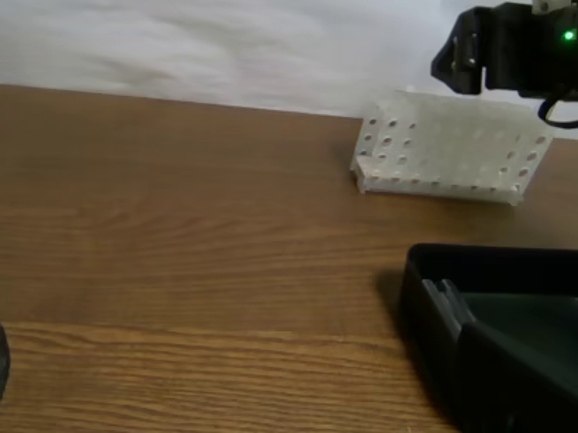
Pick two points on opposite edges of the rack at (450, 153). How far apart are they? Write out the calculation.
Actual size ≈ 18.8 cm
Edge pixels: (358, 138), (543, 155)
Apparent size = √((543 − 358)² + (155 − 138)²) = 186 px
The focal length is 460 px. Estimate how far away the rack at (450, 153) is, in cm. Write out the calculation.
Depth = focal length × actual size / apparent size = 460 × 18.8 / 186 = 46.5 cm
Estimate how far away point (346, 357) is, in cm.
29.7
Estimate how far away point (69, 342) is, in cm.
28.3
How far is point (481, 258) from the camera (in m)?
0.340
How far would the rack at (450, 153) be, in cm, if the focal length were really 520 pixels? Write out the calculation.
Depth = focal length × actual size / apparent size = 520 × 18.8 / 186 = 52.6 cm
